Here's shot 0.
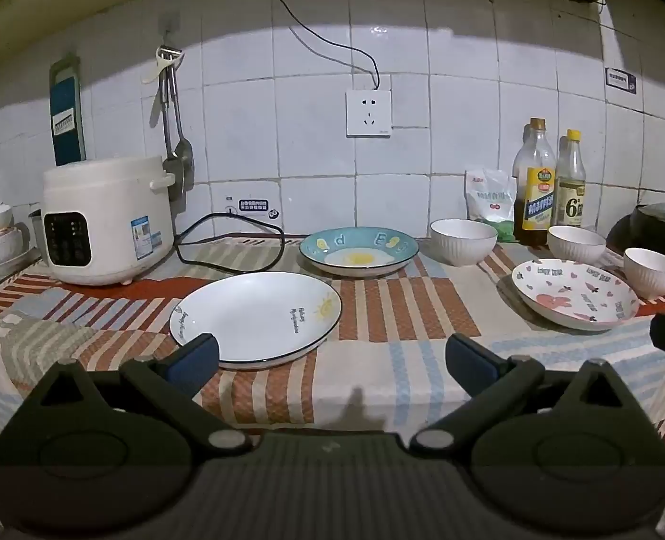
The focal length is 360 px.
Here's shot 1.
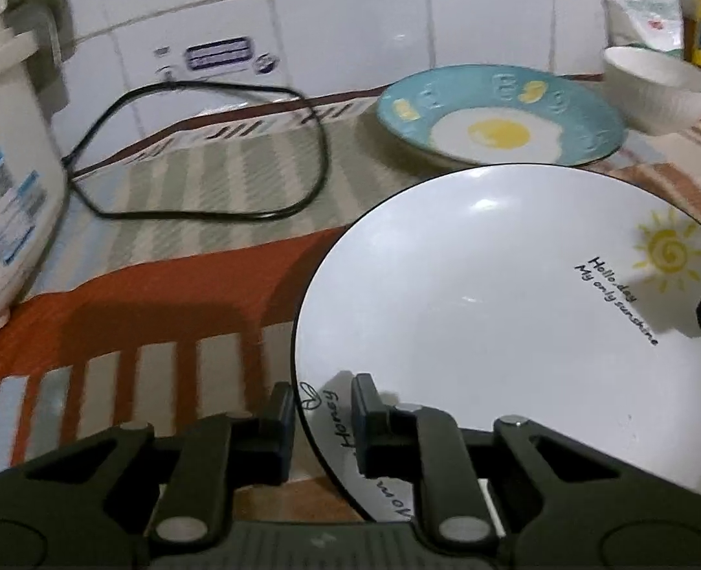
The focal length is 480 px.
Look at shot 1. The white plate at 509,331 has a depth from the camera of 0.194 metres.
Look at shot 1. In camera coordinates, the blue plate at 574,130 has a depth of 0.357 metres.
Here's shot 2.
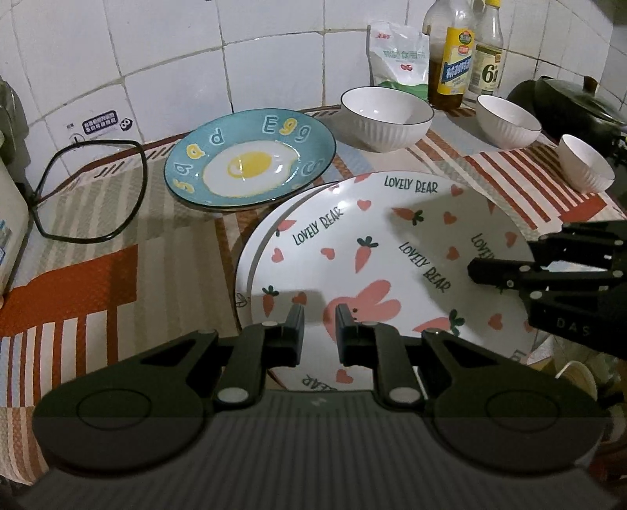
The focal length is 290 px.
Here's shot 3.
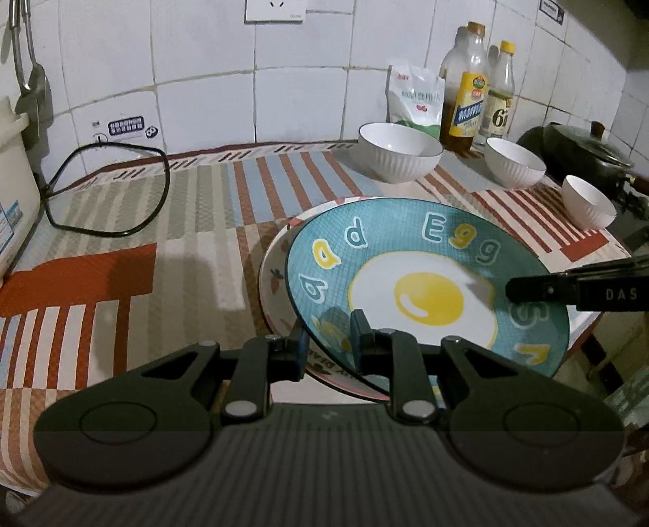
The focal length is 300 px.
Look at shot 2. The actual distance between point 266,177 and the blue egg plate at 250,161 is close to 0.040 metres.
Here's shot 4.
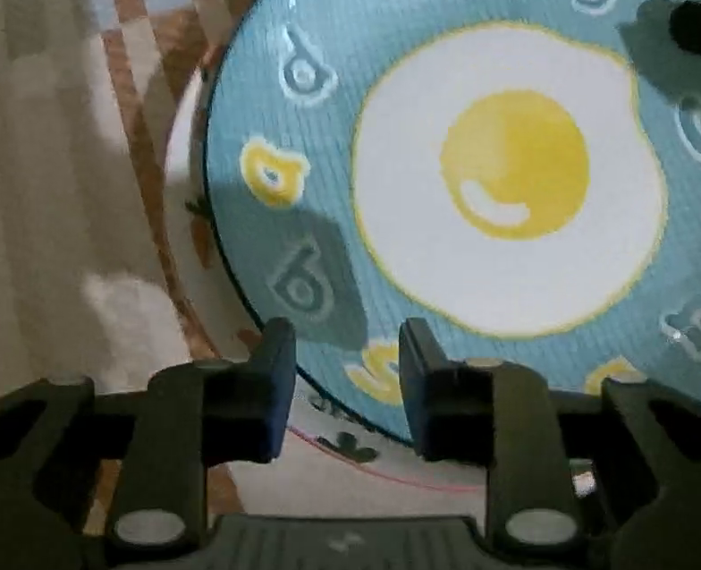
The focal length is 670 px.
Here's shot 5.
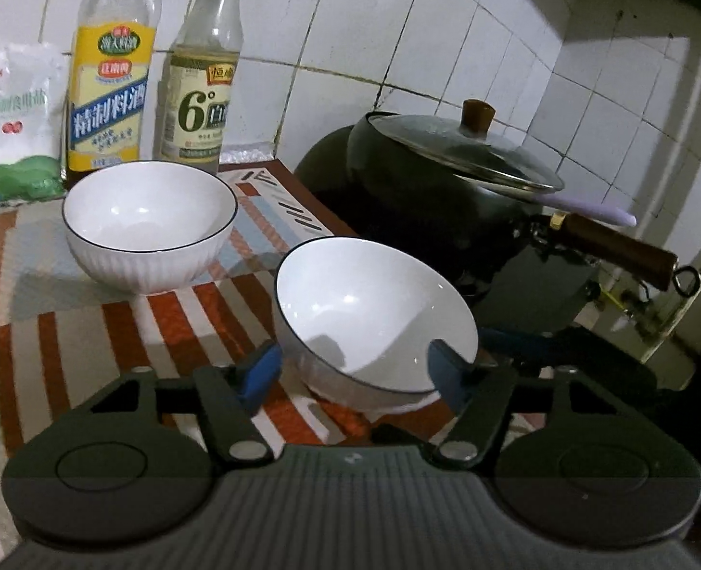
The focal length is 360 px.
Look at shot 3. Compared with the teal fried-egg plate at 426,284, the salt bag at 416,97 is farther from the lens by 0.262 metres.
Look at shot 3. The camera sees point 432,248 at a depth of 0.238 metres.
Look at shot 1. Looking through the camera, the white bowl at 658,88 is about 0.317 metres away.
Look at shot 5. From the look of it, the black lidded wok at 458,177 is 0.307 metres from the camera.
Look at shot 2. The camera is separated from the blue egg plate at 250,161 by 0.334 metres.
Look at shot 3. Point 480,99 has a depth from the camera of 0.465 metres.
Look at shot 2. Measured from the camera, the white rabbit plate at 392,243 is 0.216 metres away.
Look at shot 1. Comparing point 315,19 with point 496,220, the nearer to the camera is point 496,220.
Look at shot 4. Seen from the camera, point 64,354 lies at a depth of 0.219 metres.
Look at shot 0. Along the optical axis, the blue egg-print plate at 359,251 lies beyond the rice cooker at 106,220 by 0.168 metres.
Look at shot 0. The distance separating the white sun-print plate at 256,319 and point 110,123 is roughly 0.599 metres.
